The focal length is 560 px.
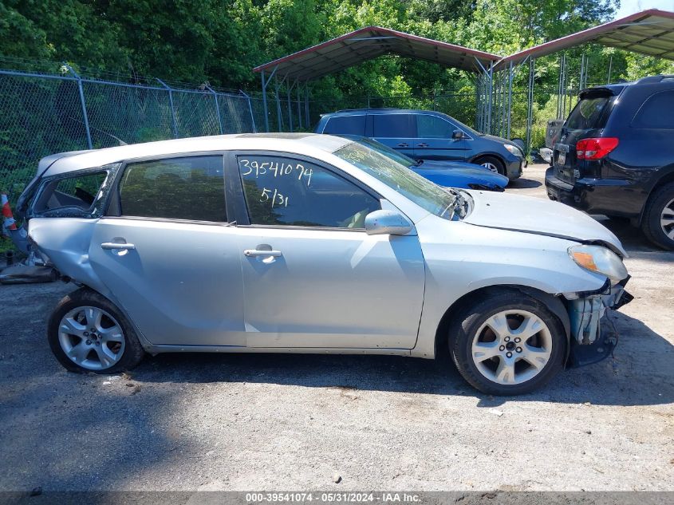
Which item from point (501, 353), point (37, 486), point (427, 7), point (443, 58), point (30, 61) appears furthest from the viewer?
point (427, 7)

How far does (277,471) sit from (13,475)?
144cm

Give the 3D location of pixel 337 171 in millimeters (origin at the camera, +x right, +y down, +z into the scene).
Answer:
(5, -530, 3660)

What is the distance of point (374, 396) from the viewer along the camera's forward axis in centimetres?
368

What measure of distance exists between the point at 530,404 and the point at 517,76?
73.1 feet

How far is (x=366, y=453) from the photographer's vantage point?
121 inches

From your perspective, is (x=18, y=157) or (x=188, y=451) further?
(x=18, y=157)

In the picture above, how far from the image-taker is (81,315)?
407cm

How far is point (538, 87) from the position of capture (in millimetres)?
27328

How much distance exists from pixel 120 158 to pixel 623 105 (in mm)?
5706

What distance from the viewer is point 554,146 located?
310 inches

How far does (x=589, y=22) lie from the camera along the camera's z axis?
108 feet

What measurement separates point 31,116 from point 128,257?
22.3 ft

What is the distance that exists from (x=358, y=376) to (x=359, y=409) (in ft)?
1.48

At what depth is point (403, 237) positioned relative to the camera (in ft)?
11.4

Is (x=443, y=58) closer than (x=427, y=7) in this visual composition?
Yes

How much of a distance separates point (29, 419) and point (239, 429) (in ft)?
4.65

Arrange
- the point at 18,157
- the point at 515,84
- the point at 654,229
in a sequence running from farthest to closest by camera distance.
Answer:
the point at 515,84, the point at 18,157, the point at 654,229

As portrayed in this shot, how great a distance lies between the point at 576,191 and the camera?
269 inches

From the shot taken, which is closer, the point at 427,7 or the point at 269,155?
the point at 269,155

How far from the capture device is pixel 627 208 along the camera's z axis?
6.66m

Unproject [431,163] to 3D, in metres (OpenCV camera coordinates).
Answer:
(1.45, -1.36, 8.49)

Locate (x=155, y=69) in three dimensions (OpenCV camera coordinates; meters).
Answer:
(-5.40, -5.47, 16.58)
